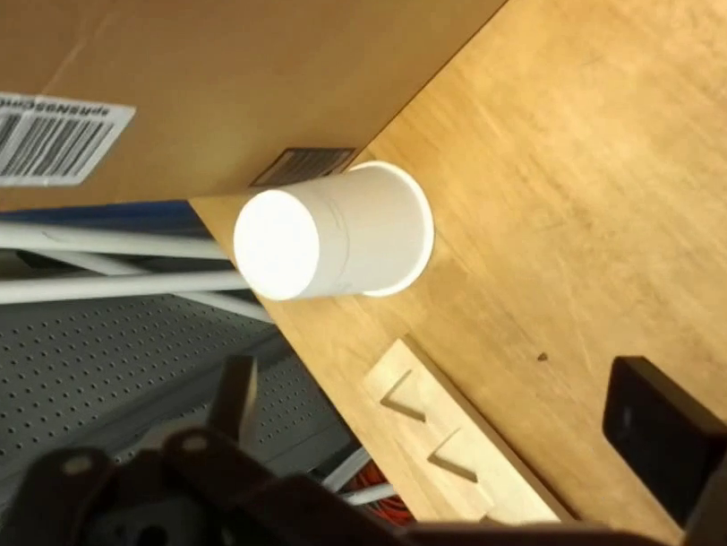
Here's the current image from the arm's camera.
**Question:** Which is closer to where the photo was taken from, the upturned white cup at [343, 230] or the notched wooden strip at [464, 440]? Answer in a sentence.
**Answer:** Of the upturned white cup at [343, 230] and the notched wooden strip at [464, 440], the camera is closer to the upturned white cup.

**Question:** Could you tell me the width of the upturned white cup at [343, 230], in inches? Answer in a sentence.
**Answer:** The width of the upturned white cup at [343, 230] is 2.8 inches.

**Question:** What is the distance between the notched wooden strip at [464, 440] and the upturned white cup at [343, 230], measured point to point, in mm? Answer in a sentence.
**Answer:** Going straight from the notched wooden strip at [464, 440] to the upturned white cup at [343, 230] covers 161 millimetres.

